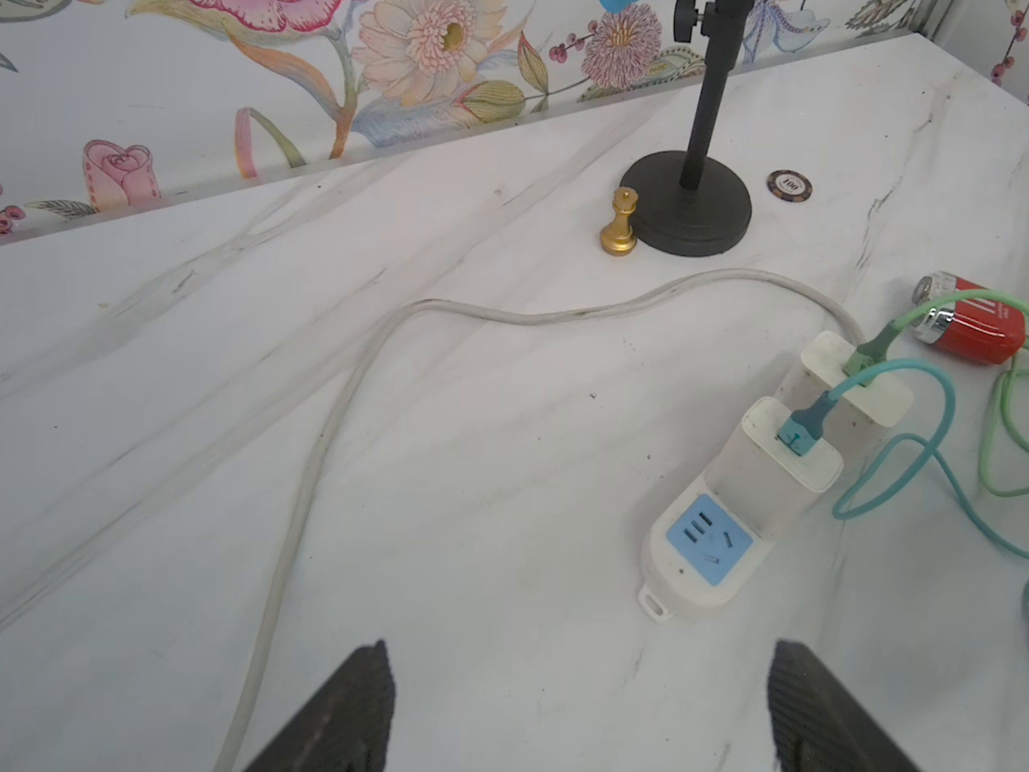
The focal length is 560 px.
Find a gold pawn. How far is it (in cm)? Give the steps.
Position in the image: (616, 235)
Edges: (618, 255), (619, 188)
Size in pixels = sqrt((619 - 618)**2 + (255 - 188)**2) = 67 px
True size ~ 4.8 cm
Depth = focal length * true size / size in pixels = 560 * 4.8 / 67 = 40.1 cm
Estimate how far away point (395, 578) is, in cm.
29.0
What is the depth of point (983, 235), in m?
0.486
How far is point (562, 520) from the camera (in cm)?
31.4
